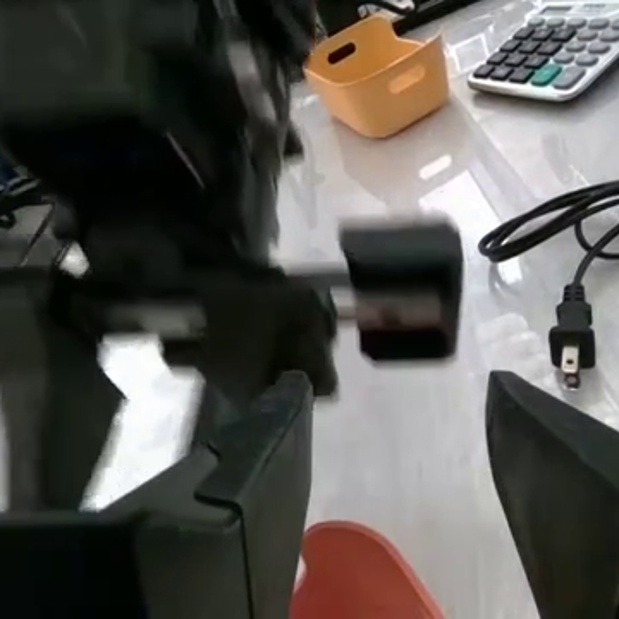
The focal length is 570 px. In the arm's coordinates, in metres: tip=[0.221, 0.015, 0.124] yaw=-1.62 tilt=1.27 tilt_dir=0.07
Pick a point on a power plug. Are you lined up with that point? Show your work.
Power plug: pixel (571, 337)
Going straight down, the gripper lands: below the image
Error right in the image ≈ 0.047 m
Error up in the image ≈ 0.110 m
Image right, in the arm's axes = (cos(yaw), sin(yaw)) = (cos(-1.62), sin(-1.62)) = (-0.049, -0.999)
Image up, in the arm's axes = (-sin(yaw), cos(yaw)) = (0.999, -0.049)
Move = error right × image right + error up × image up = 0.047 × (-0.049, -0.999) + 0.110 × (0.999, -0.049) = (0.108, -0.052) m
Goal = tip + move = (0.221, 0.015) + (0.108, -0.052) = (0.329, -0.037) m
Distance to move = √(0.108² + (-0.052)²) = 0.120 m
Lined up (within 0.02 m)? 0.120 ≥ 0.02, so no
